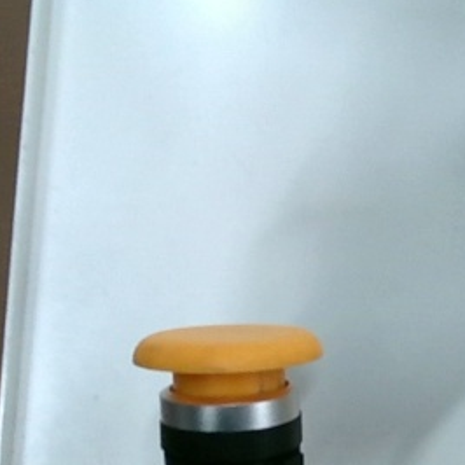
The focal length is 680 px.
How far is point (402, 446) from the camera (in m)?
0.256
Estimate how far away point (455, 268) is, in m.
0.241
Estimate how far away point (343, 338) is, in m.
0.247
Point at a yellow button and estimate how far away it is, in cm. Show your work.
Pixel: (236, 362)
Edges: (137, 364), (298, 364)
Span in pixels = 298 - 137 = 161 px
Real span ≈ 3.3 cm
Distance from the camera = focal length × real span / span in pixels = 680 × 3.3 / 161 = 13.9 cm
